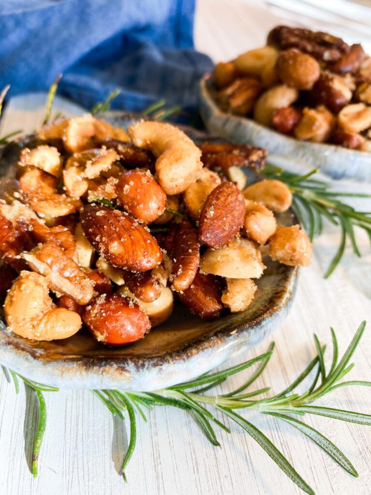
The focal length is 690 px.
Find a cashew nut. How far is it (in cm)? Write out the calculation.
Pixel: (37, 310)
Opposite edges: (11, 287), (70, 336)
Apparent size = √((70 − 11)² + (336 − 287)²) = 77 px
Physical size ≈ 2.2 cm
Depth = focal length × physical size / apparent size = 690 × 2.2 / 77 = 19.7 cm
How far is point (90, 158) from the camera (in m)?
0.23
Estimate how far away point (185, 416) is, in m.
0.22
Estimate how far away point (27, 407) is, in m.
0.22
